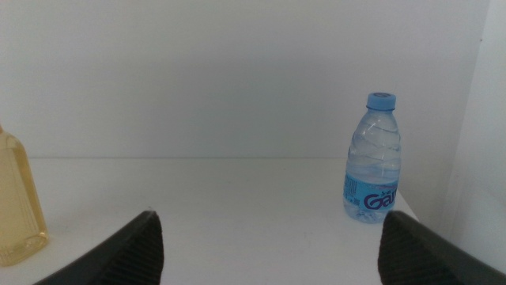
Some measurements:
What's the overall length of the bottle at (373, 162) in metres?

It comes to about 0.165 metres.

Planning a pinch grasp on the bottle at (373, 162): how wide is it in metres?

I'd put it at 0.063 metres.

